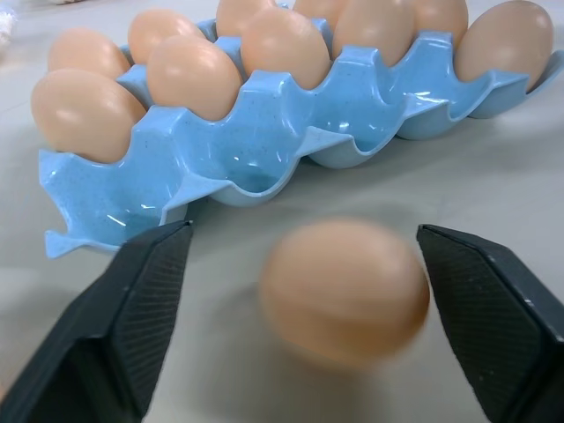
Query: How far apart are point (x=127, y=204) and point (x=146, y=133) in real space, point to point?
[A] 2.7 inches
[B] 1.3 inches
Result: B
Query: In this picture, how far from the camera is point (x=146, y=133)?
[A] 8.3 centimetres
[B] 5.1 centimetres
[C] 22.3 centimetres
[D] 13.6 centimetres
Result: D
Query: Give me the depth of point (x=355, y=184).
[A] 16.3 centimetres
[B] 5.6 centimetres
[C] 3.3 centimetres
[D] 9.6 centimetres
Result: A
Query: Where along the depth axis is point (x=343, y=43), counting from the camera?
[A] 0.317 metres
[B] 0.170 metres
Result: B
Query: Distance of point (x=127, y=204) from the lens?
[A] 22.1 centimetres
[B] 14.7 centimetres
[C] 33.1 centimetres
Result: B
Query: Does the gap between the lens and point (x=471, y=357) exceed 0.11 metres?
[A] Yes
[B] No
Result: B
